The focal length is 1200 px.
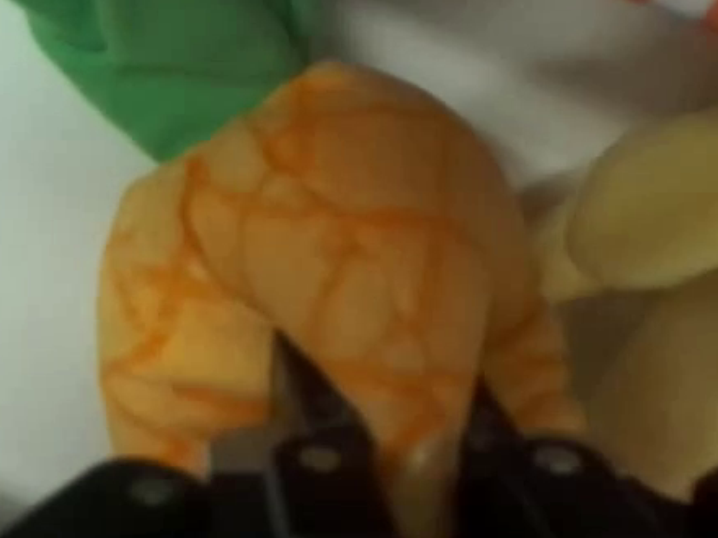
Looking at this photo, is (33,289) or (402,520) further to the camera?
(33,289)

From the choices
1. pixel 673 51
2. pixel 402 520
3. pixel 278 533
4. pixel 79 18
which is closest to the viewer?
pixel 278 533

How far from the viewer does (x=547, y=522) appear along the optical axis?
0.397 feet

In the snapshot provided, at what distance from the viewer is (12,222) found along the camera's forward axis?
0.702ft

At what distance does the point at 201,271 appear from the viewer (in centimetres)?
15.8

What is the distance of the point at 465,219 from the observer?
15.9 centimetres

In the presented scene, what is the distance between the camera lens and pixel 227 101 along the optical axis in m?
0.182

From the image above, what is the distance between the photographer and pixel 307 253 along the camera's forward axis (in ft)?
0.496

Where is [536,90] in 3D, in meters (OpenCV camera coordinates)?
(0.030, -0.031, 0.217)

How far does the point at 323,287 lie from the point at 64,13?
0.066 metres

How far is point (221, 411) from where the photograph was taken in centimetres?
15.5

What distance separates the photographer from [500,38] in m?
0.213

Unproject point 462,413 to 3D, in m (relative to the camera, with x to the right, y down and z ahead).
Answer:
(0.012, 0.017, 0.145)

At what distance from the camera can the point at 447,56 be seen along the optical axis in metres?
0.213

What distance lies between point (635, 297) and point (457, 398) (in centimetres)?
6.3

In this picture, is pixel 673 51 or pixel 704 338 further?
pixel 673 51

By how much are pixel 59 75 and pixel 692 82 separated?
10.9 cm

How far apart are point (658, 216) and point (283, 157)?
0.173ft

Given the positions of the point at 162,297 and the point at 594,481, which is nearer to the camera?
the point at 594,481

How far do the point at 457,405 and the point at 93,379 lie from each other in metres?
0.104

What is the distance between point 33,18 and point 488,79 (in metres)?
0.080

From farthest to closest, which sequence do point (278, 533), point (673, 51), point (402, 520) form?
point (673, 51), point (402, 520), point (278, 533)

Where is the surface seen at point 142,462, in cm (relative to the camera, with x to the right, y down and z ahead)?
(-2.2, 2.0, 12.1)
